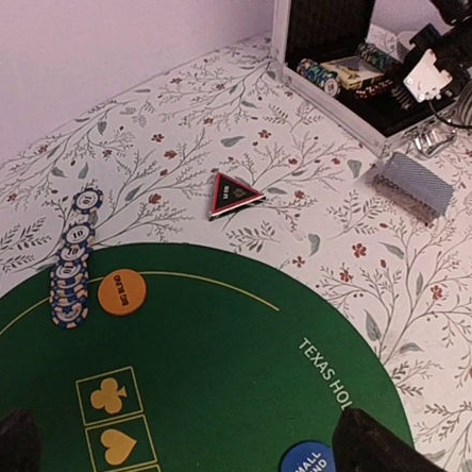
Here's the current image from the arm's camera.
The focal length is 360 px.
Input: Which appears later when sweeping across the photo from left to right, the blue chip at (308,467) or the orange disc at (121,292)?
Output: The blue chip
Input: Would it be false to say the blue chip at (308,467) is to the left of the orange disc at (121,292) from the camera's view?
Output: Yes
